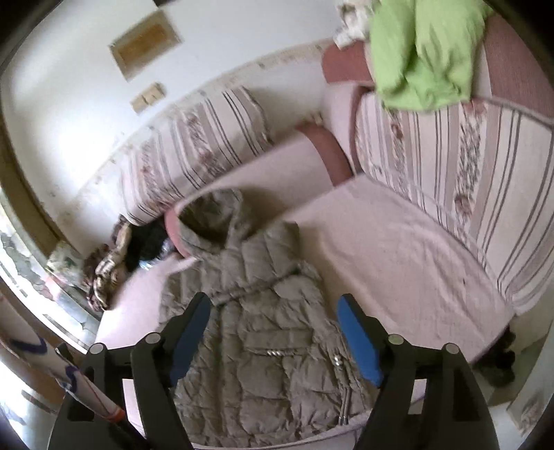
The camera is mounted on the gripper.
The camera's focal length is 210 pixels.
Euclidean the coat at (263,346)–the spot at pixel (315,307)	0.137 m
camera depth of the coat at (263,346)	0.406 m
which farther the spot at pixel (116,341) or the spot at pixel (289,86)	the spot at pixel (289,86)
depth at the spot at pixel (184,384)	0.377 m
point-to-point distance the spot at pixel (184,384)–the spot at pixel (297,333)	0.296 m
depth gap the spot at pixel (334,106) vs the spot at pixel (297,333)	0.362 m
